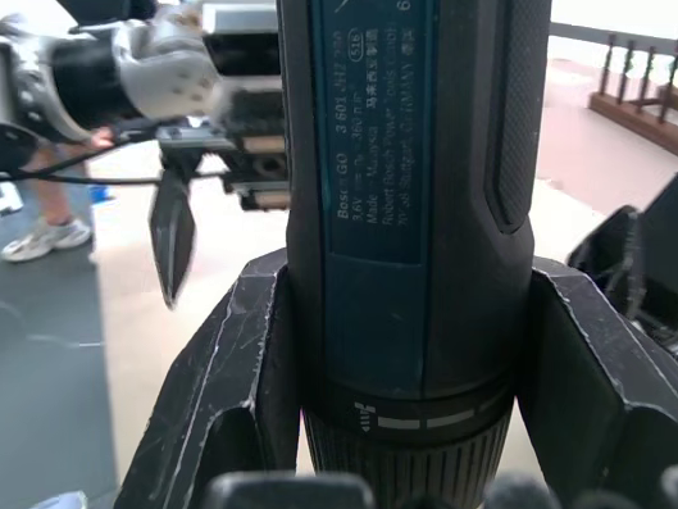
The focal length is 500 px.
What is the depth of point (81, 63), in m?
0.281
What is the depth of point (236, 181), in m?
0.239
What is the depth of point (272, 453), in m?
0.060
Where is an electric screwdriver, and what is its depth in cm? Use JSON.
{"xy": [415, 4], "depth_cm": 5.7}
